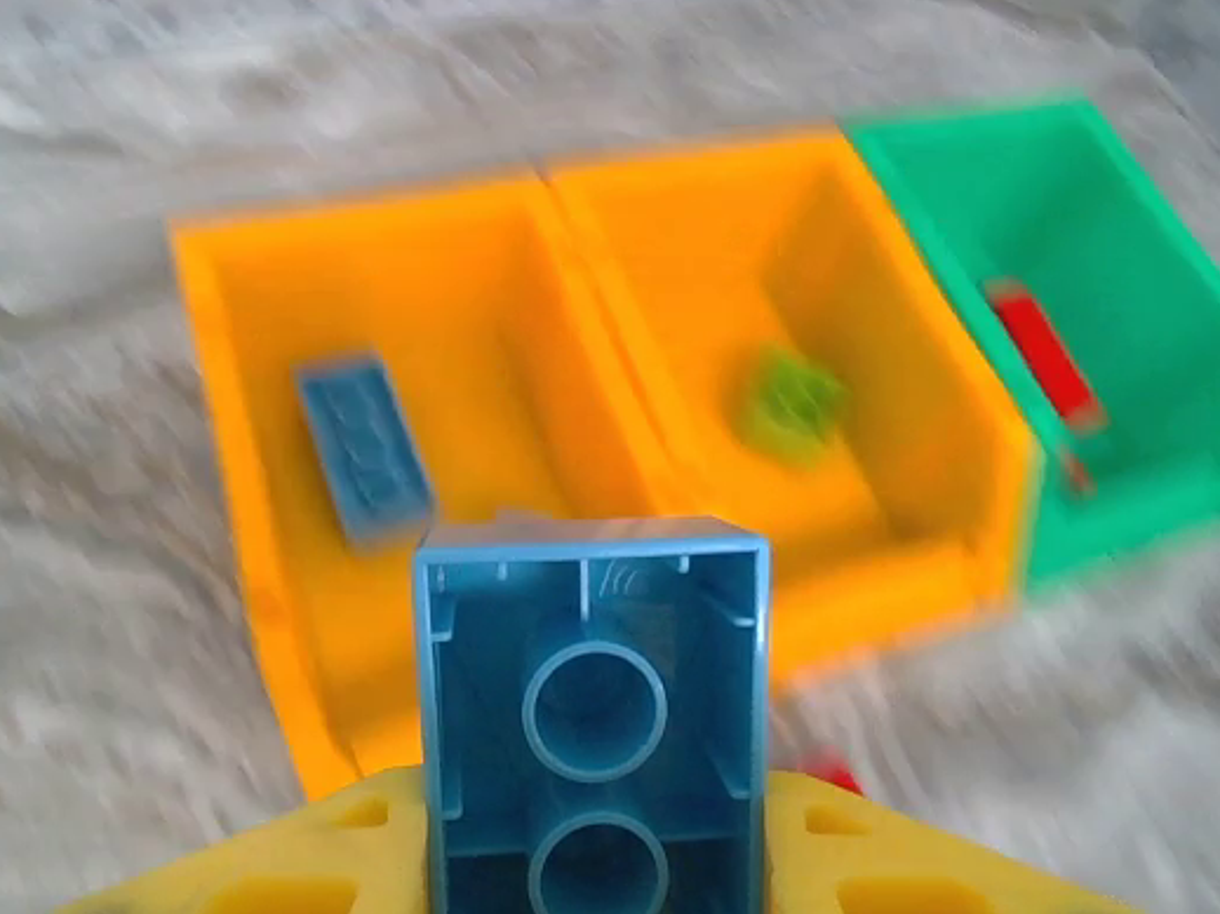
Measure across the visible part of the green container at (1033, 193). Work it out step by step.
True size: about 17.7 cm
Opposite edges: (1012, 109), (1179, 528)
Size in pixels = sqrt((1179 - 1012)^2 + (528 - 109)^2) = 451 px
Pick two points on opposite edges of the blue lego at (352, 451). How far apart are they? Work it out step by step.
True size: about 3.0 cm
Opposite edges: (320, 462), (407, 434)
Size in pixels = sqrt((407 - 320)^2 + (462 - 434)^2) = 91 px
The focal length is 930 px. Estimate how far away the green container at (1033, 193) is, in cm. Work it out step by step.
Depth = focal length * true size / size in pixels = 930 * 17.7 / 451 = 36.5 cm
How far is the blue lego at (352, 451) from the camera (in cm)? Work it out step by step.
Depth = focal length * true size / size in pixels = 930 * 3.0 / 91 = 30.7 cm
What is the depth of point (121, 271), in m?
0.355
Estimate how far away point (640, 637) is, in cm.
9.2
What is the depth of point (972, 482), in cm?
31.4
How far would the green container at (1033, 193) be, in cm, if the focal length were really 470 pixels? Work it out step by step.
Depth = focal length * true size / size in pixels = 470 * 17.7 / 451 = 18.4 cm
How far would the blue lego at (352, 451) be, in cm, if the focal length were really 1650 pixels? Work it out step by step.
Depth = focal length * true size / size in pixels = 1650 * 3.0 / 91 = 54.4 cm
